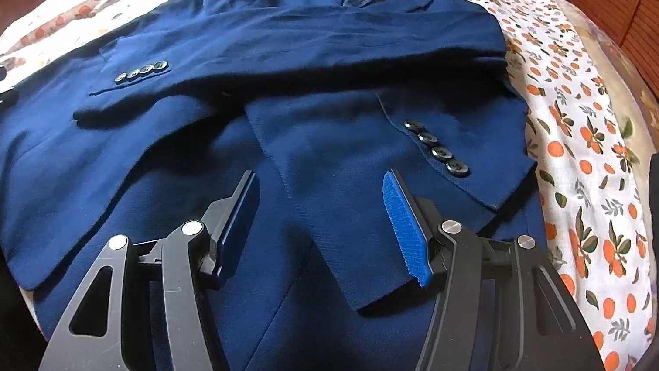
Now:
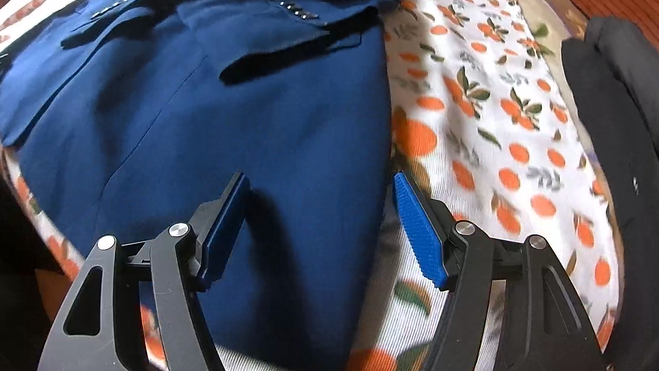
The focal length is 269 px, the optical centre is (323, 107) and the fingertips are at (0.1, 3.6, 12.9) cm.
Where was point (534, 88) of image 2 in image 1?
[626, 218]
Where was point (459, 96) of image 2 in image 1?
[577, 252]
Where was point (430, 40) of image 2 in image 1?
[549, 166]
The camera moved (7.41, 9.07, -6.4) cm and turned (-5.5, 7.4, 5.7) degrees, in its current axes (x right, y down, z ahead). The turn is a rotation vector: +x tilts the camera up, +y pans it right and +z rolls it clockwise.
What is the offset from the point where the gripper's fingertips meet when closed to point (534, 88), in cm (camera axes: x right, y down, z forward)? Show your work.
Same point in image 1: (626, 218)
Lens distortion: too large to triangulate
Depth ≈ 22.7 cm
Right of the camera ≈ 23.2 cm
Down from the camera ≈ -2.1 cm
Offset = (right, down, depth) − fingertips = (23.2, -2.1, 22.7) − (0.1, 3.6, 12.9) = (23.1, -5.7, 9.8) cm
Between the fingers? no
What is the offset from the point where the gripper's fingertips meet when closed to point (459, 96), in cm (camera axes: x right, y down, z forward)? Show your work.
Same point in image 1: (577, 252)
Lens distortion: too large to triangulate
Depth ≈ 21.0 cm
Right of the camera ≈ 11.7 cm
Down from the camera ≈ -1.0 cm
Offset = (right, down, depth) − fingertips = (11.7, -1.0, 21.0) − (0.1, 3.6, 12.9) = (11.6, -4.6, 8.1) cm
Between the fingers? no
